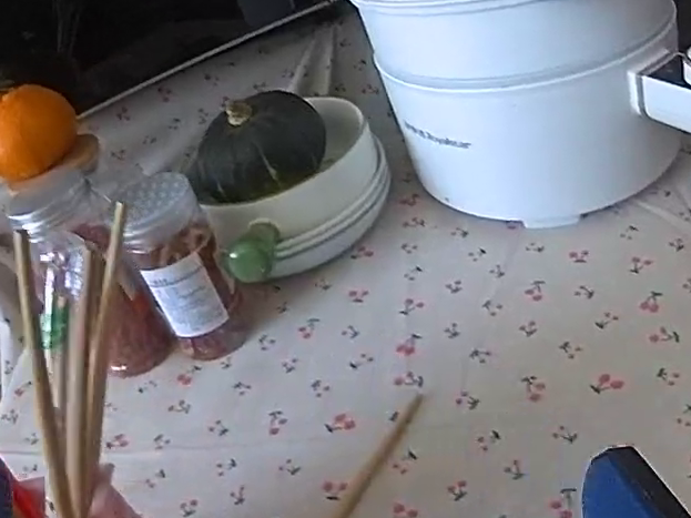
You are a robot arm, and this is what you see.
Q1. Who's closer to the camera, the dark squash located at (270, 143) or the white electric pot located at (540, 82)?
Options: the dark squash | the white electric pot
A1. the white electric pot

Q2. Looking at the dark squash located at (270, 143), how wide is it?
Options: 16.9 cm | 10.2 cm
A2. 10.2 cm

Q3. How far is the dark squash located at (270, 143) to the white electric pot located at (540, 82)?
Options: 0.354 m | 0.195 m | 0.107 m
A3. 0.195 m

